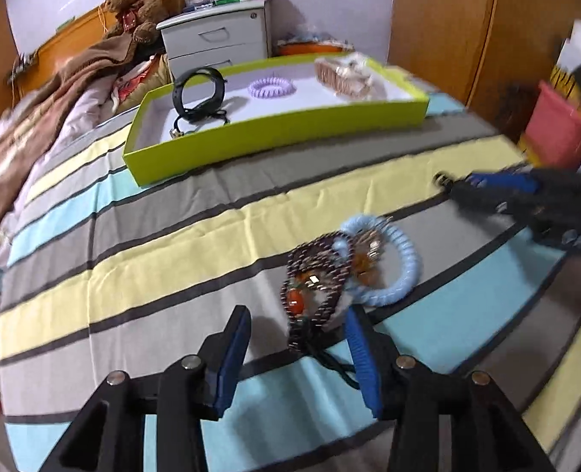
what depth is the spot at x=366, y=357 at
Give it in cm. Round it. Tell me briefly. Along the camera's viewing axis, the spot at x=366, y=357 is 8 centimetres out.
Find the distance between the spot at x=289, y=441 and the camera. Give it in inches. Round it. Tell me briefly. The camera is separated from the spot at x=289, y=441 by 4 inches.
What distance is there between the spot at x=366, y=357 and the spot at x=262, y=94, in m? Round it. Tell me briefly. Taking depth into account, the spot at x=366, y=357 and the spot at x=262, y=94 are 0.27 metres apart.
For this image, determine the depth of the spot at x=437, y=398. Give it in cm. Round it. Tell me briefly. The range from the camera to the spot at x=437, y=398 is 6 centimetres.
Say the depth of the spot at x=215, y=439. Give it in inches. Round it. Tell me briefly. The spot at x=215, y=439 appears at a camera distance of 4 inches.
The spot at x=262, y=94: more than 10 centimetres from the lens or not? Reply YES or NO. YES.
